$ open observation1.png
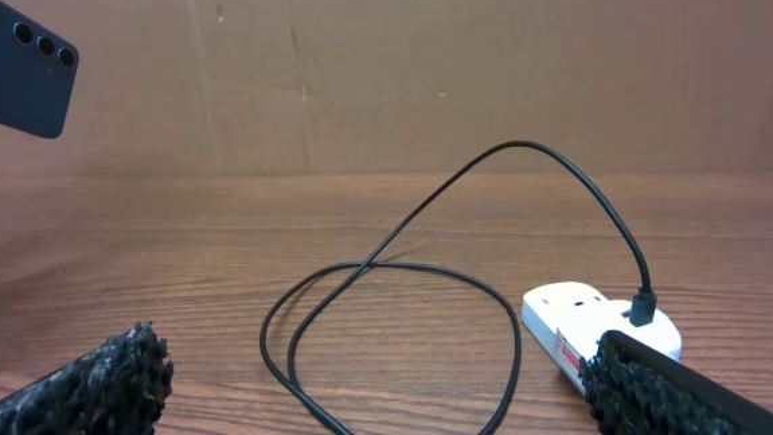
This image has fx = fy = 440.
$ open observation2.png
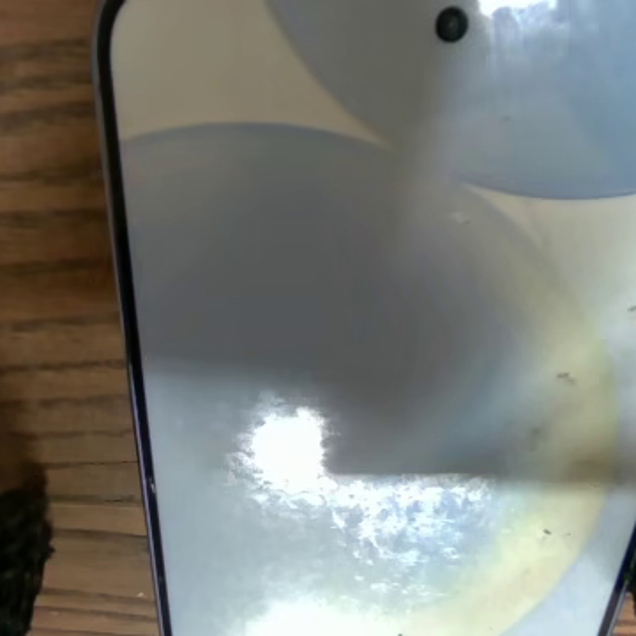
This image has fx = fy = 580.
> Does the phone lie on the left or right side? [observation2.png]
Right.
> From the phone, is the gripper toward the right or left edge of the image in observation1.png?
Right.
